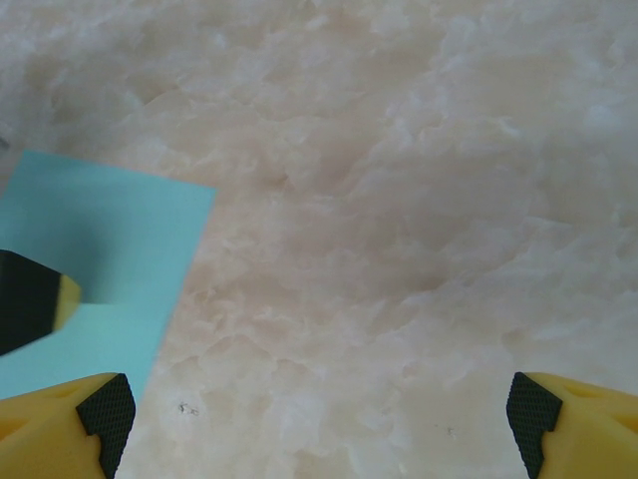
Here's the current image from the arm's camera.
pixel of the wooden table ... Not visible
